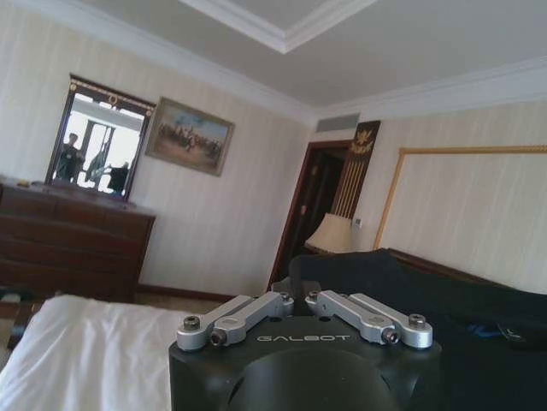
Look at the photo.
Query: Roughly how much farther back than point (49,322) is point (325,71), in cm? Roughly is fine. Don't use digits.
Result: one hundred sixty-seven centimetres
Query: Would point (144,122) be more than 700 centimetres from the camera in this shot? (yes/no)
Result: no
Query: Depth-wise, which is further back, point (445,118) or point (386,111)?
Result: point (386,111)
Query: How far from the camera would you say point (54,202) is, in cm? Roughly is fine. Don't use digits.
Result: two hundred sixty centimetres
